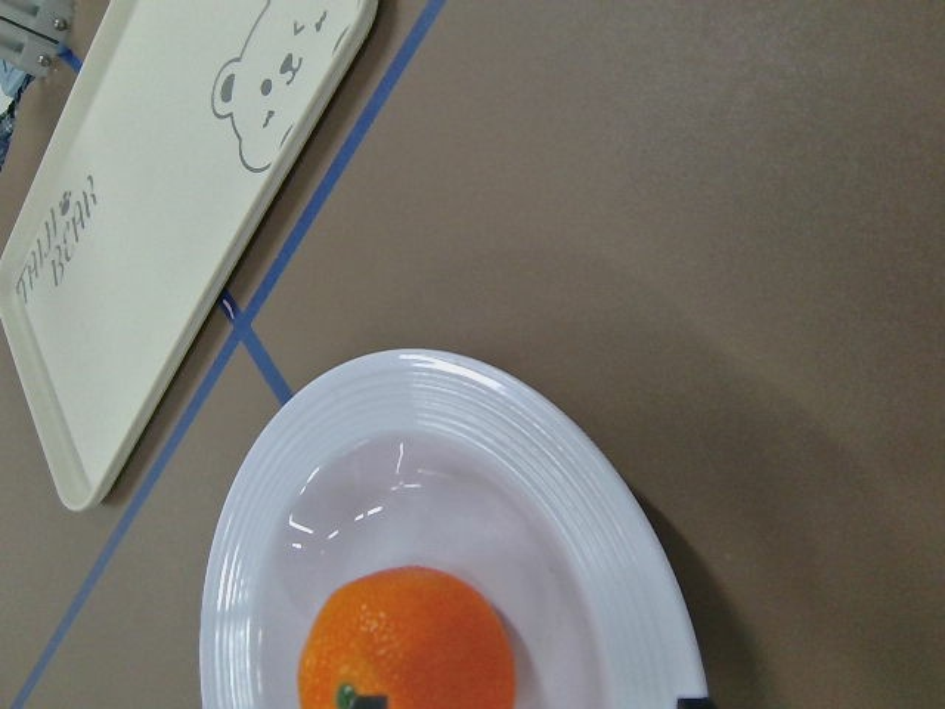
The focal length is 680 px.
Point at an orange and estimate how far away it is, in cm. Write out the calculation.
Location: (408, 635)
Opposite edges: (309, 637), (507, 637)
Apparent size = 507 - 309 = 198 px
Real size ≈ 6.6 cm
Depth = focal length × real size / apparent size = 680 × 6.6 / 198 = 22.7 cm
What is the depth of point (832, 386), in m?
0.196
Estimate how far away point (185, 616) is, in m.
0.370
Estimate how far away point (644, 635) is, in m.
0.187
